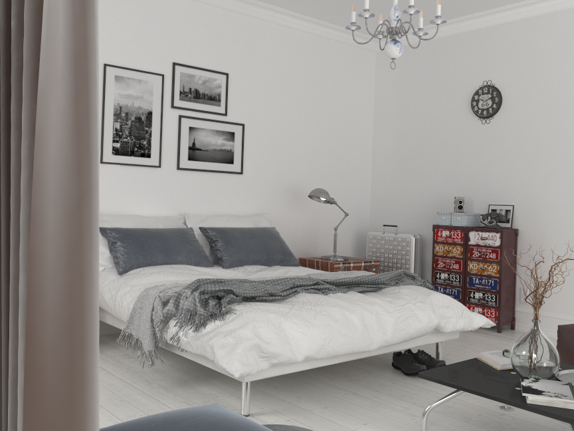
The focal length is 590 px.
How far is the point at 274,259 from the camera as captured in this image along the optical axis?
508cm

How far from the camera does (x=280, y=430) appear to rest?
2547 millimetres

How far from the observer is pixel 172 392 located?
337 centimetres

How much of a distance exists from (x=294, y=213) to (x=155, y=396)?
10.3 feet

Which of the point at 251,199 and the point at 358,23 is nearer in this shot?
the point at 251,199

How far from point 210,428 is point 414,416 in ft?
5.60

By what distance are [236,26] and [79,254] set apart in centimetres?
518

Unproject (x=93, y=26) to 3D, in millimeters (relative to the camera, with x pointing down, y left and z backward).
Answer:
(-244, 251, -751)

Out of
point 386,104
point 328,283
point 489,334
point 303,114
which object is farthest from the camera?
point 386,104

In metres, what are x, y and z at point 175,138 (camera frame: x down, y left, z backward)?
(-0.68, 0.99, -5.18)

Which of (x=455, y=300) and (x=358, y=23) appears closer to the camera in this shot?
(x=455, y=300)

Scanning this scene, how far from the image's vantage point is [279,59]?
5.92 m

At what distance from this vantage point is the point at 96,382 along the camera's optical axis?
2.44 feet

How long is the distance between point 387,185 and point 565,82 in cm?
215

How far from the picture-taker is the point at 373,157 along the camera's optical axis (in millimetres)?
6883

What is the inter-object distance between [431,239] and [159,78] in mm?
3234

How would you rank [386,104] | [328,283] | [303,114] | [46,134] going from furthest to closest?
[386,104], [303,114], [328,283], [46,134]

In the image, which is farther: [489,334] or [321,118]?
[321,118]

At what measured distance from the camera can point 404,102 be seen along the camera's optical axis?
655 centimetres

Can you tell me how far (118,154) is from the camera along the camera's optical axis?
4833 millimetres

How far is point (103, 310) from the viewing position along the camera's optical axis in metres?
4.18

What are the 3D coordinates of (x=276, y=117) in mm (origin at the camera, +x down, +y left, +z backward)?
(-991, 105, -5929)

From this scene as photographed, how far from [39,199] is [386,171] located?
624 centimetres
